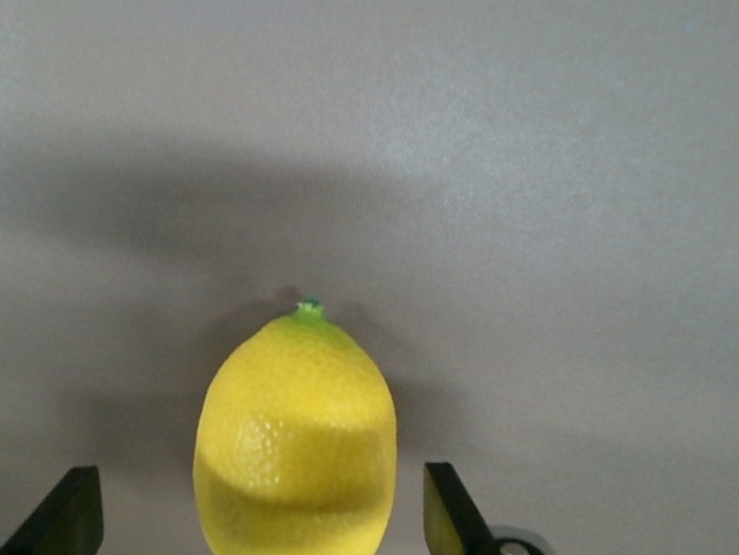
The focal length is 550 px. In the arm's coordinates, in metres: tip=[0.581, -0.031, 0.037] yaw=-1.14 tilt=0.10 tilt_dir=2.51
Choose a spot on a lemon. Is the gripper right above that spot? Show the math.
Lemon: pixel (298, 449)
Where the gripper would land: (263, 471)
Offset right in the image: about 0.013 m
Offset up in the image: about 0.021 m
Image right, in the arm's axes = (cos(yaw), sin(yaw)) = (cos(-1.14), sin(-1.14)) = (0.418, -0.909)
Image up, in the arm's axes = (-sin(yaw), cos(yaw)) = (0.909, 0.418)
Move = offset right * image right + offset up * image up = 0.013 * (0.418, -0.909) + 0.021 * (0.909, 0.418) = (0.025, -0.003) m
Target = tip + move = (0.581, -0.031) + (0.025, -0.003) = (0.606, -0.034) m
Distance to move = sqrt(0.025^2 + (-0.003)^2) = 0.025 m
Lined up (within 0.02 m)? 0.025 >= 0.02, so no
